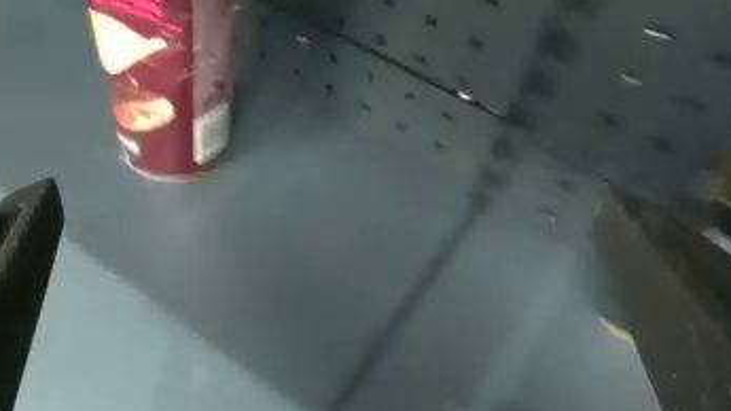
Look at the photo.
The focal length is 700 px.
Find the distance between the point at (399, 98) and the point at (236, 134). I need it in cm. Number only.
10.2

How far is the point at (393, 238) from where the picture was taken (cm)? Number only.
39.8

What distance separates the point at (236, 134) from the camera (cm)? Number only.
42.3

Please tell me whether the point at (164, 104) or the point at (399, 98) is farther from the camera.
point at (399, 98)

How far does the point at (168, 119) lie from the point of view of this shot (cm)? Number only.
34.7

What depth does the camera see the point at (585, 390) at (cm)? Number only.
36.4

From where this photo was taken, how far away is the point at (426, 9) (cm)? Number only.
35.4

